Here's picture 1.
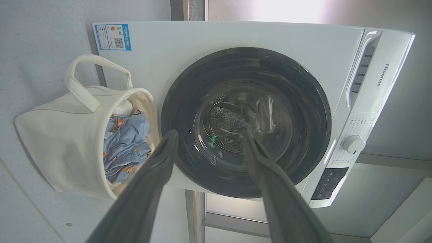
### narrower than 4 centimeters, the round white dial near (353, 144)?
no

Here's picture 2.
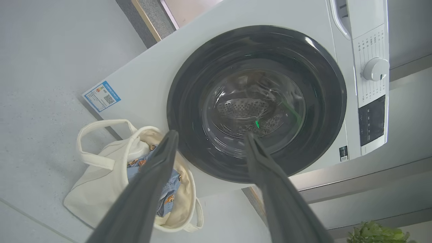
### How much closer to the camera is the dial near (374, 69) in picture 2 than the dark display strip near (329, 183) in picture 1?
17.4 centimeters

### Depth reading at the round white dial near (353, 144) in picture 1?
46.7 centimeters

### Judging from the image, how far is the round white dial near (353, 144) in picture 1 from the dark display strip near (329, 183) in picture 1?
17.9 centimeters

